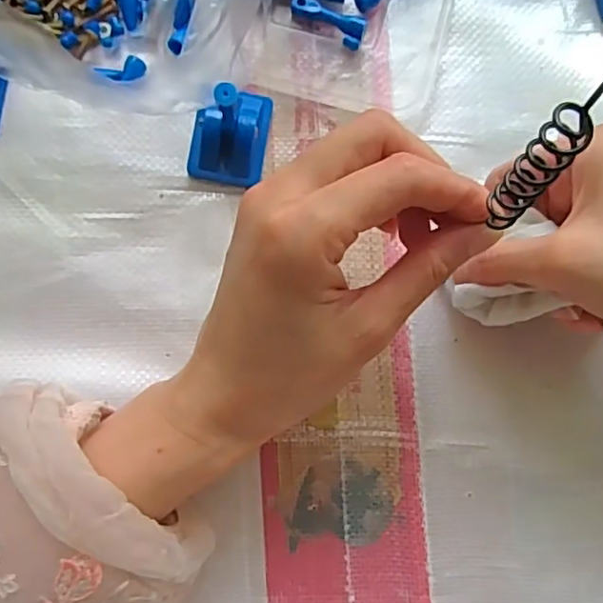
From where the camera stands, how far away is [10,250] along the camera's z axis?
283 millimetres

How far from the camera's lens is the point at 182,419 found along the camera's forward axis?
0.723ft

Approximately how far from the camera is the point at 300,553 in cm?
26.5

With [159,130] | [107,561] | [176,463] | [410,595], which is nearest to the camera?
[107,561]

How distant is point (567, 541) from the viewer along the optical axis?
27.3cm

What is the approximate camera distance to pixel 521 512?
10.81 inches

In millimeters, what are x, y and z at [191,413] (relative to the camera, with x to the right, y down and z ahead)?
(-40, 42, 220)

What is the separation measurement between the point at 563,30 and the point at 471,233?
0.574ft

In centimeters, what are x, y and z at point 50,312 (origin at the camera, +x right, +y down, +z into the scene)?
(-11.1, 0.7, 27.7)

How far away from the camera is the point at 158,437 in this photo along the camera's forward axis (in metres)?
0.219

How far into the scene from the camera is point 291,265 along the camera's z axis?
0.629 ft

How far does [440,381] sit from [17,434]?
0.591ft

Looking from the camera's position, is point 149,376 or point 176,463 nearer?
point 176,463

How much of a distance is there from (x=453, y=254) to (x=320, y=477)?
0.397ft

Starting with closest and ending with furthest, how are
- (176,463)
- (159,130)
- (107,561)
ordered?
(107,561) < (176,463) < (159,130)

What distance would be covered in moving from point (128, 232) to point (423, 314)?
5.66 inches

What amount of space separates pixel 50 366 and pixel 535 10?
0.975ft

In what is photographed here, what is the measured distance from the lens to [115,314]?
0.281 m

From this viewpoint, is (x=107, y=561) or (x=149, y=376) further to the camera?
(x=149, y=376)

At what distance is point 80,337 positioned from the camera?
27.6cm

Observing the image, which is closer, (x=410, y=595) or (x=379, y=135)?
(x=379, y=135)

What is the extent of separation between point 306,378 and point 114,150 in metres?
0.154

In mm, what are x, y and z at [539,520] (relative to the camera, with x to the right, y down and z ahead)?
(115, 106, 275)
